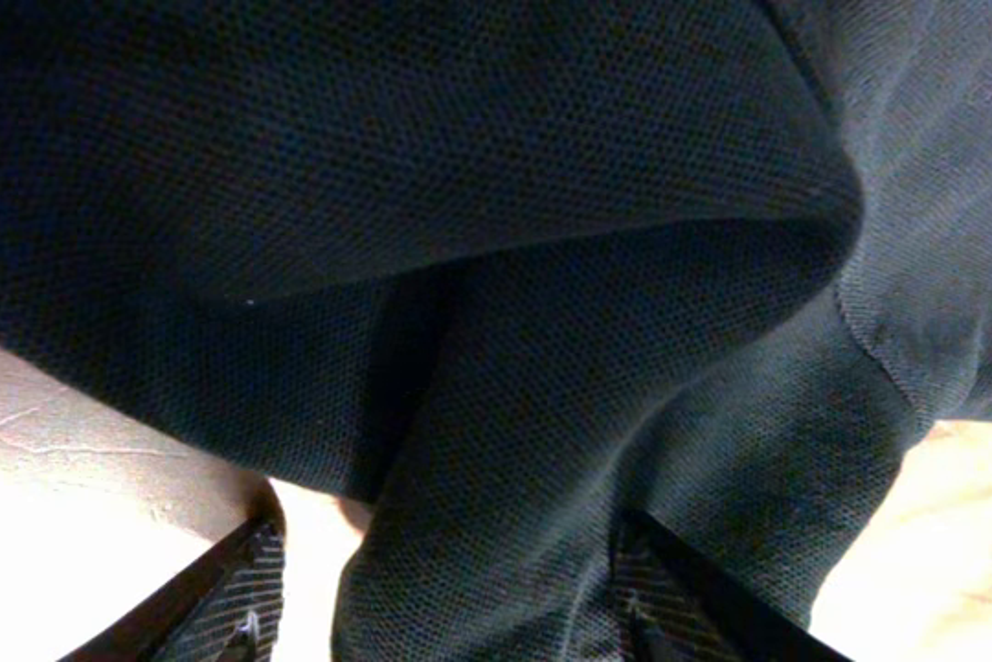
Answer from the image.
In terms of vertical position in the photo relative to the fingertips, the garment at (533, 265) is further up.
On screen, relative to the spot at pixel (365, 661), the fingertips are higher.
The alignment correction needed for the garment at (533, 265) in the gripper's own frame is 0 inches right and 2 inches up.
